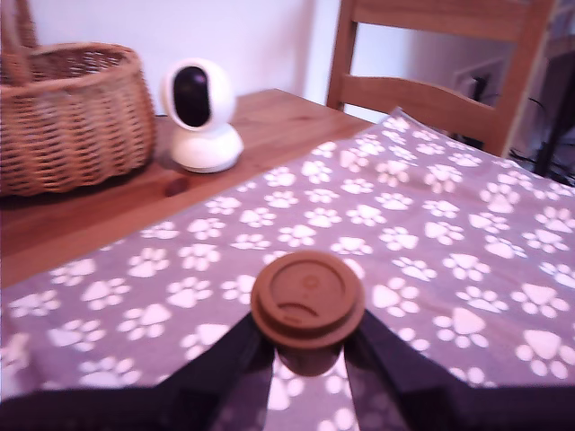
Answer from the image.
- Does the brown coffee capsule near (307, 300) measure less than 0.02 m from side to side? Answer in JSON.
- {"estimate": false}
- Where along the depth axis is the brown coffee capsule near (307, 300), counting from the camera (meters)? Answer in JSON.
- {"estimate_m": 0.107}
